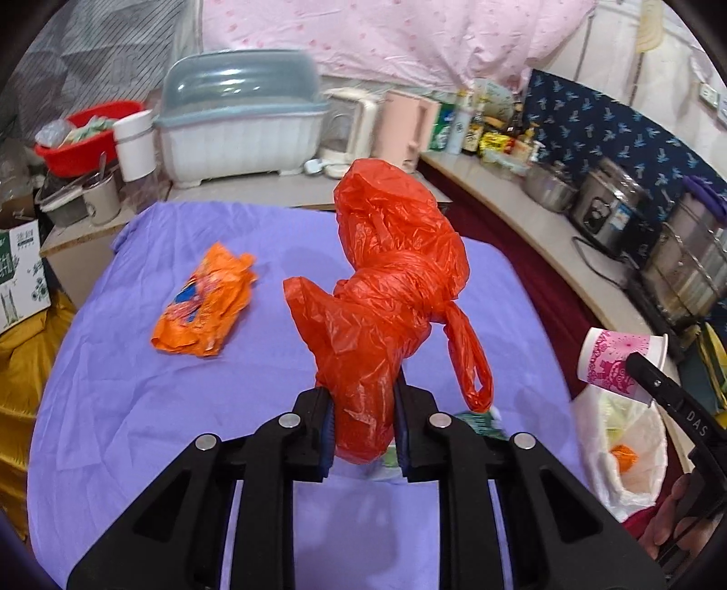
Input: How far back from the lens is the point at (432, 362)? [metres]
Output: 0.304
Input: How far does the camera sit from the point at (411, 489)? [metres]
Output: 0.200
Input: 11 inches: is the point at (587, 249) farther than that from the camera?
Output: Yep.
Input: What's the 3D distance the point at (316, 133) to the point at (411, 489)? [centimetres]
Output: 67.9
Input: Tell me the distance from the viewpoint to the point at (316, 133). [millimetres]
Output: 569
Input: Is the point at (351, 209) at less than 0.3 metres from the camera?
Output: Yep.
